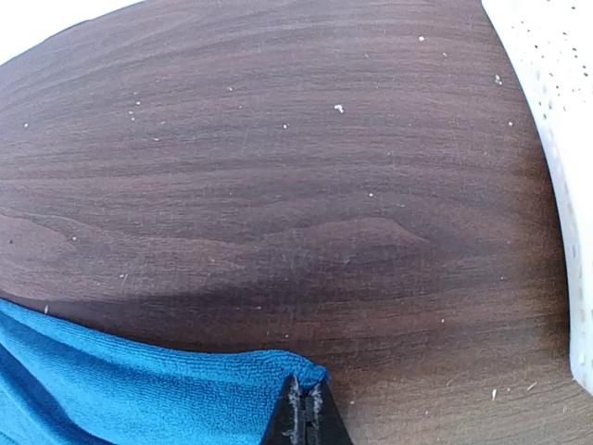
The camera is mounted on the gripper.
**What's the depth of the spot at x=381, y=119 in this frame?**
16.4 cm

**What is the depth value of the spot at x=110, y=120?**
18.7 cm

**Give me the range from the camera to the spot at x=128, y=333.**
14.5 cm

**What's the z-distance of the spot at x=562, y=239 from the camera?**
13.4 cm

